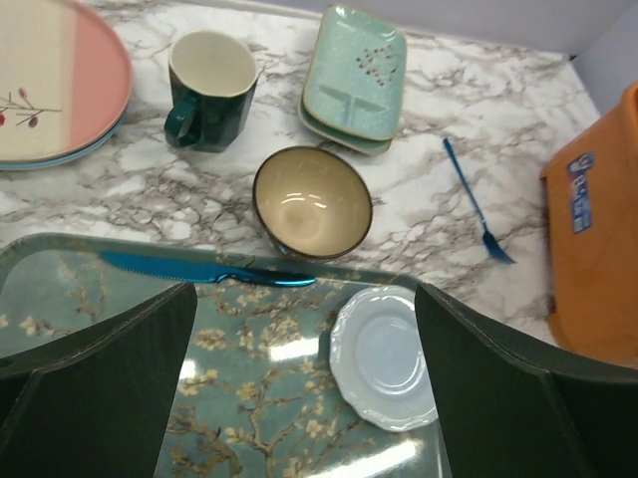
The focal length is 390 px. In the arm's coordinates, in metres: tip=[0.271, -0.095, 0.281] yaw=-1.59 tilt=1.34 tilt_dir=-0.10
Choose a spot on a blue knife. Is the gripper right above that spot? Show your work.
Blue knife: pixel (175, 269)
Spot straight below the gripper: (230, 376)
Error right in the picture ≈ -0.064 m
Error up in the picture ≈ 0.099 m
Picture right, in the arm's axes = (cos(yaw), sin(yaw)) = (cos(-1.59), sin(-1.59)) = (-0.019, -1.000)
Picture up, in the arm's axes = (-sin(yaw), cos(yaw)) = (1.000, -0.019)
Move = error right · picture right + error up · picture up = -0.064 · (-0.019, -1.000) + 0.099 · (1.000, -0.019) = (0.100, 0.062) m
Goal = tip + move = (0.271, -0.095) + (0.100, 0.062) = (0.371, -0.033) m
Distance to move = √(0.100² + 0.062²) = 0.118 m
Lined up (within 0.02 m)? 0.118 ≥ 0.02, so no
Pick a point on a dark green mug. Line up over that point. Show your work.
Dark green mug: pixel (213, 74)
Spot straight below the gripper: (230, 376)
Error right in the picture ≈ -0.054 m
Error up in the picture ≈ 0.261 m
Picture right, in the arm's axes = (cos(yaw), sin(yaw)) = (cos(-1.59), sin(-1.59)) = (-0.019, -1.000)
Picture up, in the arm's axes = (-sin(yaw), cos(yaw)) = (1.000, -0.019)
Move = error right · picture right + error up · picture up = -0.054 · (-0.019, -1.000) + 0.261 · (1.000, -0.019) = (0.262, 0.049) m
Goal = tip + move = (0.271, -0.095) + (0.262, 0.049) = (0.533, -0.046) m
Distance to move = √(0.262² + 0.049²) = 0.267 m
Lined up before the move (within 0.02 m)? 0.267 ≥ 0.02, so no
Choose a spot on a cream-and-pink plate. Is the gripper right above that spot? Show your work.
Cream-and-pink plate: pixel (65, 62)
Spot straight below the gripper: (230, 376)
Error right in the picture ≈ -0.210 m
Error up in the picture ≈ 0.311 m
Picture right, in the arm's axes = (cos(yaw), sin(yaw)) = (cos(-1.59), sin(-1.59)) = (-0.019, -1.000)
Picture up, in the arm's axes = (-sin(yaw), cos(yaw)) = (1.000, -0.019)
Move = error right · picture right + error up · picture up = -0.210 · (-0.019, -1.000) + 0.311 · (1.000, -0.019) = (0.315, 0.204) m
Goal = tip + move = (0.271, -0.095) + (0.315, 0.204) = (0.586, 0.109) m
Distance to move = √(0.315² + 0.204²) = 0.375 m
Lined up (within 0.02 m)? 0.375 ≥ 0.02, so no
